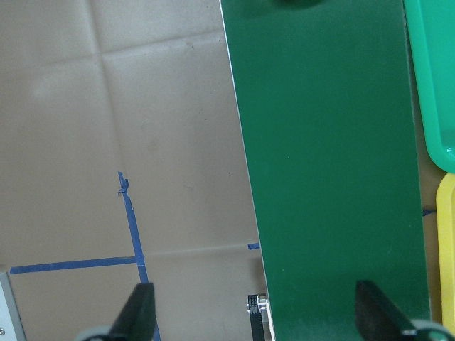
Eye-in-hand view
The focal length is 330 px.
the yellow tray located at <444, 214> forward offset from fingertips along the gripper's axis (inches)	6.8
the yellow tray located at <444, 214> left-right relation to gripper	right
